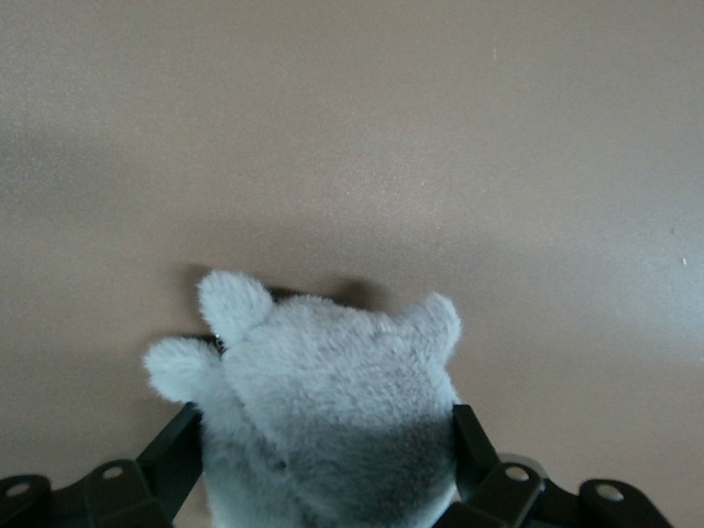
Horizontal and vertical move so the jaws point at the grey plush at pixel column 331, row 418, in inches?
right by 0.1 / up by 0.8
